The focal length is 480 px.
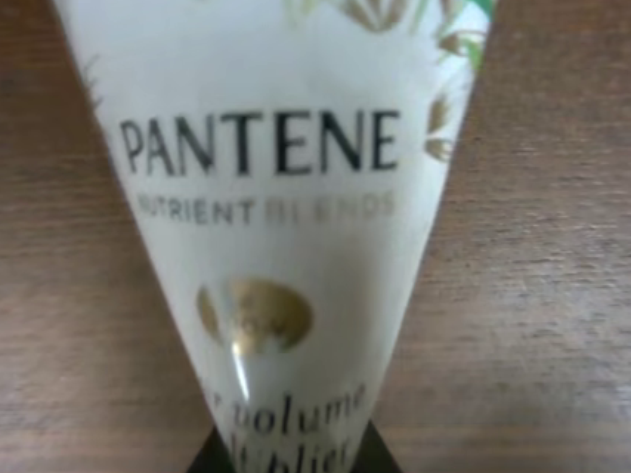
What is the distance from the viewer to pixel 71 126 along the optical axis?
0.112 m

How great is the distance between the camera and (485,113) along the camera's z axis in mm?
112

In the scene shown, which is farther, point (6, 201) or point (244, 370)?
point (6, 201)

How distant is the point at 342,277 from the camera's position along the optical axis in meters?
0.064

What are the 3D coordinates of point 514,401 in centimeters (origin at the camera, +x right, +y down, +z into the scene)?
(5.7, 4.7, 13.9)

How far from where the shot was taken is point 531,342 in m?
0.132

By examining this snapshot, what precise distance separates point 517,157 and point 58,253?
11.8 centimetres

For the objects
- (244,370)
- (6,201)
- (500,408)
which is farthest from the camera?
(500,408)

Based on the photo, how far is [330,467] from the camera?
0.211 feet

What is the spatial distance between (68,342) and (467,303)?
4.34 inches

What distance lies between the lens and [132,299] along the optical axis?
0.127 m

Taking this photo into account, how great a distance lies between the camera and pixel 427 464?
146 mm

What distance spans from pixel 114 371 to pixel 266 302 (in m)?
0.095

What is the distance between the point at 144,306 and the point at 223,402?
0.233 ft

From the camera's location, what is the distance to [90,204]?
0.118 metres

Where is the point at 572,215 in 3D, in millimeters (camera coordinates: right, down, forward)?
(63, -5, 120)

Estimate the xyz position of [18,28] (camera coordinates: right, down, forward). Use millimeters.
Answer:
(-66, -46, 104)

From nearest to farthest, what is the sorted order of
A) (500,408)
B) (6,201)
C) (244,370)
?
1. (244,370)
2. (6,201)
3. (500,408)

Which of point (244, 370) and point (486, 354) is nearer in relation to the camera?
point (244, 370)

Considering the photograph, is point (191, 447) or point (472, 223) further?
point (191, 447)

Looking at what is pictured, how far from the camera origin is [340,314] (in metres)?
0.064

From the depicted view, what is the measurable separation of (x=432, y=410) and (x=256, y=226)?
0.338 feet
